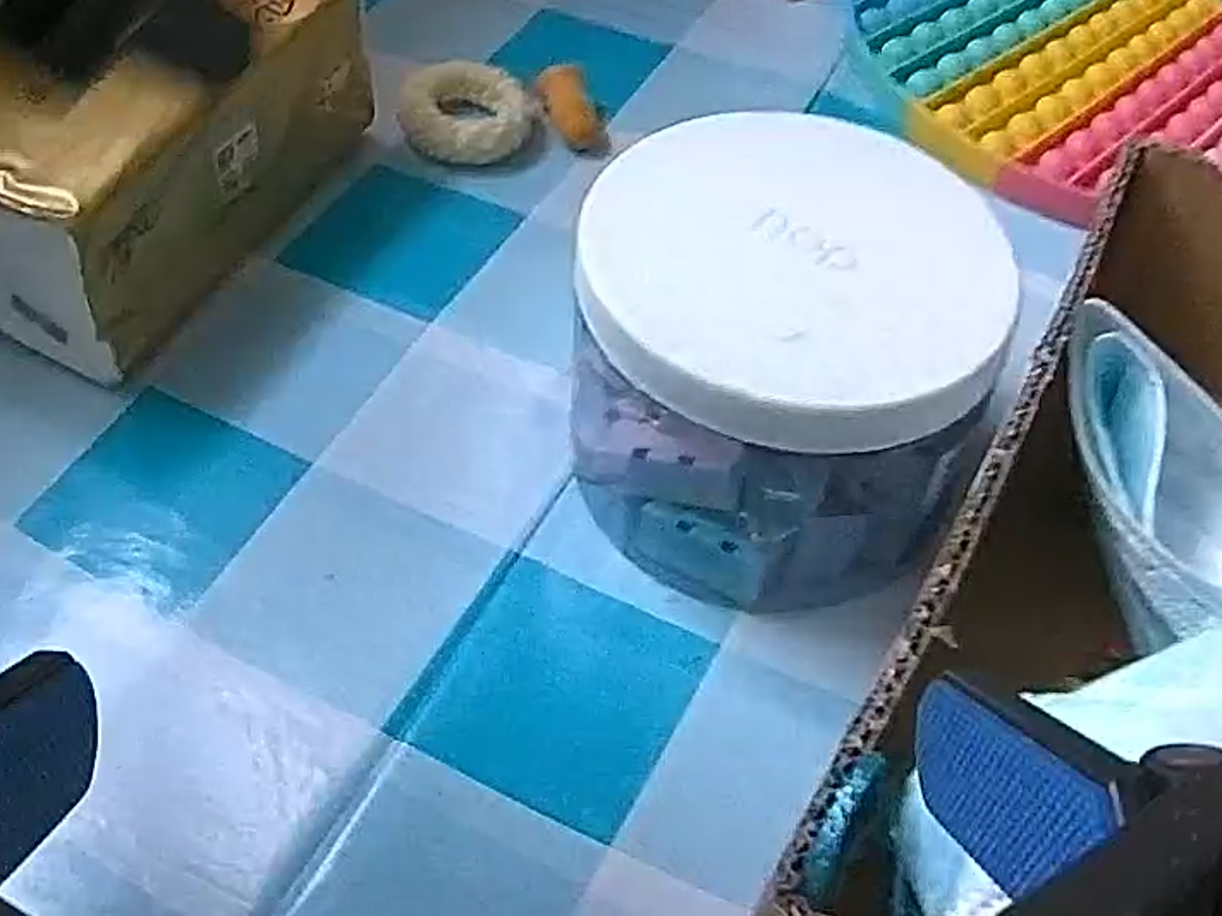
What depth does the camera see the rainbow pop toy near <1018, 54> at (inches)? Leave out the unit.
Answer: 17.5
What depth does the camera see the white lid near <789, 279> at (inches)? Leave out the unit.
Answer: 10.5
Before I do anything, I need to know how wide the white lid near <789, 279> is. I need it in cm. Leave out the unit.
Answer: 9.6
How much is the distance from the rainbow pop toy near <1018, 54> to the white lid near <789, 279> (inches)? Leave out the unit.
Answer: 9.6
